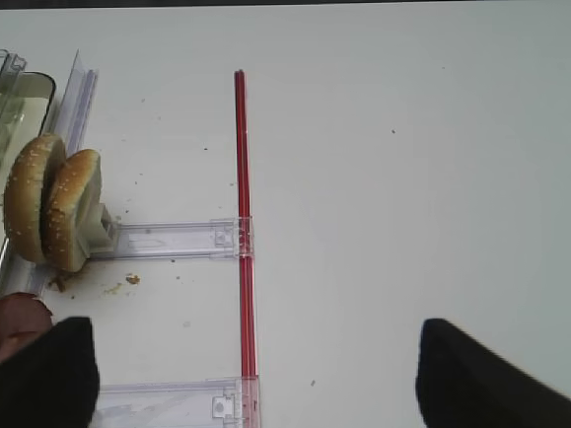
fingertip plane to the bun halves located at (x=54, y=206)	0.167m
the bun halves located at (x=54, y=206) horizontal offset from tool tip	Left 0.117m
